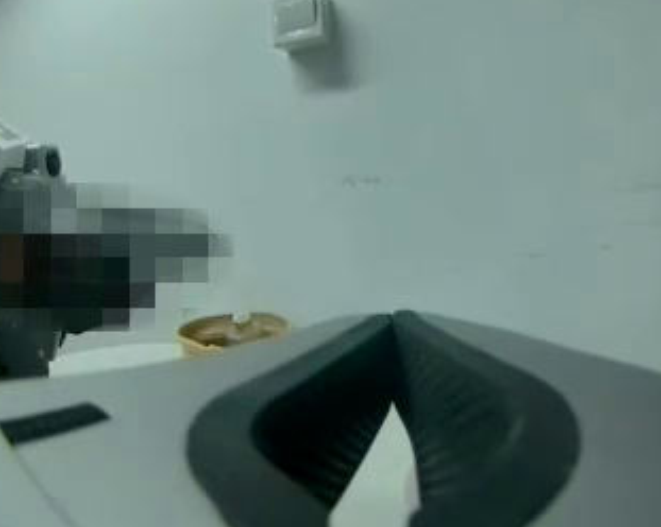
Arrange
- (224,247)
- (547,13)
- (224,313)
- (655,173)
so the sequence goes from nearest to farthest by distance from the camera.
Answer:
(547,13) < (655,173) < (224,247) < (224,313)

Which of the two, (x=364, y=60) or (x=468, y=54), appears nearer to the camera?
(x=468, y=54)

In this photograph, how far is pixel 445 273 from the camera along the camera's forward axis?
50.2 centimetres

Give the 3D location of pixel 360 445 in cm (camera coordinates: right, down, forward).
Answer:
(0.8, 5.8, 10.3)

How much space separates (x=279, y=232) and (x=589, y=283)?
1.734 feet

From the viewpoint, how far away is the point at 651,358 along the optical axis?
42.7 centimetres

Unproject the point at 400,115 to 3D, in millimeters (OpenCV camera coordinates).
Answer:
(103, -217, 434)

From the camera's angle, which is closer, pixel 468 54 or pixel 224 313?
pixel 468 54

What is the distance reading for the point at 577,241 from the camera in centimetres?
41.0

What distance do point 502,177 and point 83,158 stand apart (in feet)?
3.340

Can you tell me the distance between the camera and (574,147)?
1.181ft

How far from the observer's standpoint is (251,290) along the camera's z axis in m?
0.659

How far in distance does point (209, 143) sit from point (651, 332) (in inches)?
34.41

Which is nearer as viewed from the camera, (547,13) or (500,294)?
(547,13)

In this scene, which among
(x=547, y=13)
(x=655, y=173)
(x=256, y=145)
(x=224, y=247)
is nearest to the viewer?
(x=547, y=13)

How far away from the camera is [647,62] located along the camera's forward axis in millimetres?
266

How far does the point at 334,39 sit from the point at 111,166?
648 millimetres

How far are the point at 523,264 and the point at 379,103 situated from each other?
339mm

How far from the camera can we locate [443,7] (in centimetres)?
34.5

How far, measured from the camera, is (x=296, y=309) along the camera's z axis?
24.89 inches

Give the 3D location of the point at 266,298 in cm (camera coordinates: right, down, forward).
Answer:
(-12.3, 7.0, 65.1)

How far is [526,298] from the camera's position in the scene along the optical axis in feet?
1.546

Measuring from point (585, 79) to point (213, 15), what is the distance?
2.192 feet
